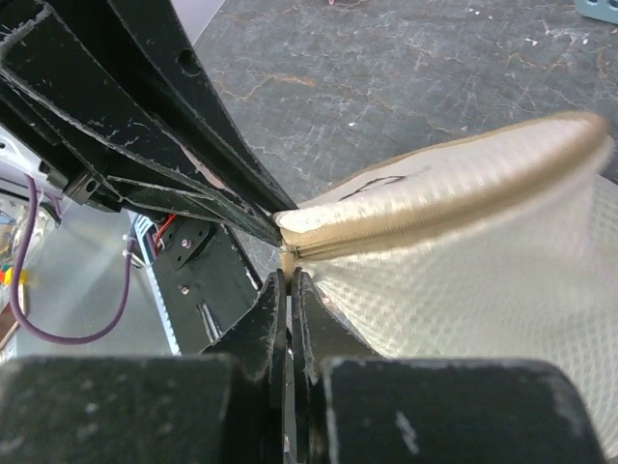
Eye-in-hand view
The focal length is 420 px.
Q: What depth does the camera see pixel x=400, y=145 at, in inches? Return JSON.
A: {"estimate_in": 13.5}
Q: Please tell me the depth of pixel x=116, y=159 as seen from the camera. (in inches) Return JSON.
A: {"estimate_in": 6.7}
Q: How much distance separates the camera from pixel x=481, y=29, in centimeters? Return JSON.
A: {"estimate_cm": 33.1}
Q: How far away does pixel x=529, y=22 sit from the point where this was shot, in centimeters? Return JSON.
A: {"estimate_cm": 30.8}
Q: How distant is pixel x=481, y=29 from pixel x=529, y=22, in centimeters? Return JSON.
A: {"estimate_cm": 3.5}
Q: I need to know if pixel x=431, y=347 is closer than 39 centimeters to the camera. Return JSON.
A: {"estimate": true}
